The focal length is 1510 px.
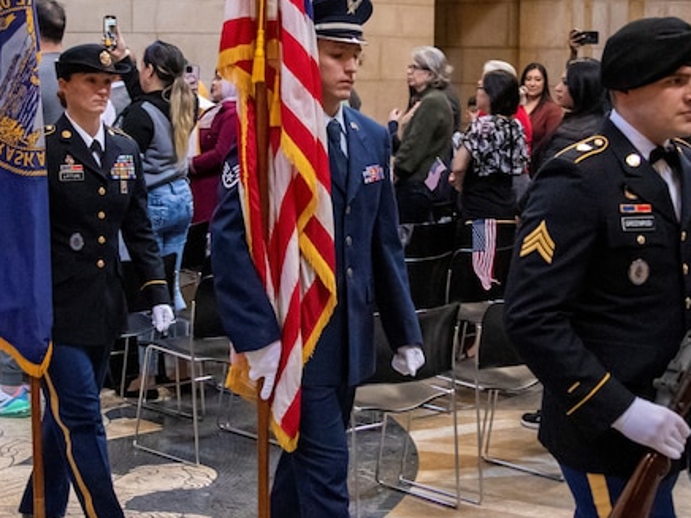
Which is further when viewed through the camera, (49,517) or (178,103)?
(178,103)

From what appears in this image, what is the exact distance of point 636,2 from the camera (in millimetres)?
17155

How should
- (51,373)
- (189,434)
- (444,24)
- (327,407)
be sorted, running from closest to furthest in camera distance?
(327,407) → (51,373) → (189,434) → (444,24)

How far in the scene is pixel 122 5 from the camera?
13163mm

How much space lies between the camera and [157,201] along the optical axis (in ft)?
27.7

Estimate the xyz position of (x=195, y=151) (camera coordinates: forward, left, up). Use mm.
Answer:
(10215, 1014, 731)

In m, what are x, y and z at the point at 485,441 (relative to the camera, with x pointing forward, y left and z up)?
(7.60, -0.70, -0.91)

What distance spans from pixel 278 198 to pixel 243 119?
287 mm

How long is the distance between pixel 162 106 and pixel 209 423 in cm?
184

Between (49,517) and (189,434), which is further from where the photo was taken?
(189,434)

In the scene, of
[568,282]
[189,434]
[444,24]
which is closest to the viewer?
[568,282]

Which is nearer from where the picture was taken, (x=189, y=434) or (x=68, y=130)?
(x=68, y=130)

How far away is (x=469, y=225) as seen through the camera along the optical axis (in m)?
9.34

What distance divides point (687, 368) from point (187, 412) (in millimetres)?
5087

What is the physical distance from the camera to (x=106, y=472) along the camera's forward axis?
5.43 meters

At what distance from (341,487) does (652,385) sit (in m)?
1.26

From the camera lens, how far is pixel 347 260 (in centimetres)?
478

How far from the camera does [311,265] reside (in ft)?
15.4

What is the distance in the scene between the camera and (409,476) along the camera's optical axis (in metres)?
7.00

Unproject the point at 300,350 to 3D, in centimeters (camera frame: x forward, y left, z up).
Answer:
(463, 14, -28)

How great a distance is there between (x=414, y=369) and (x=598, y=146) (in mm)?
1309

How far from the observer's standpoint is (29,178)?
18.3 ft

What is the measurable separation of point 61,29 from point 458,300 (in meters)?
2.64
